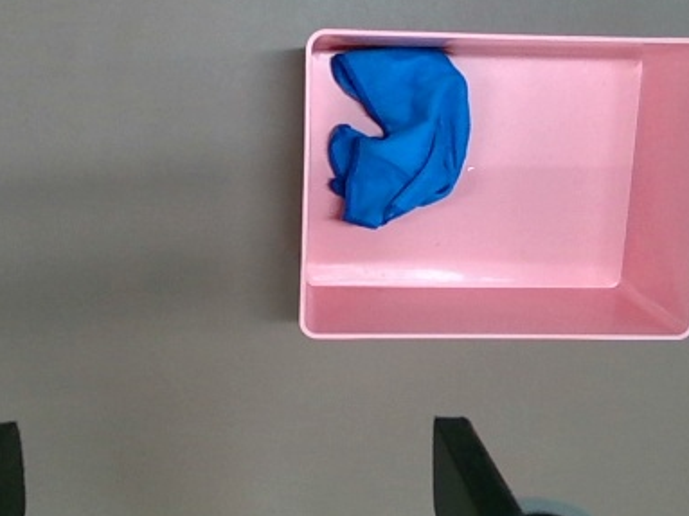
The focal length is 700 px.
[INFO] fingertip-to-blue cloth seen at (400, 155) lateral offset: 121 millimetres to the right
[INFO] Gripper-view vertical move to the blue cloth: Up
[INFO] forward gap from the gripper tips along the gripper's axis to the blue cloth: 427 millimetres
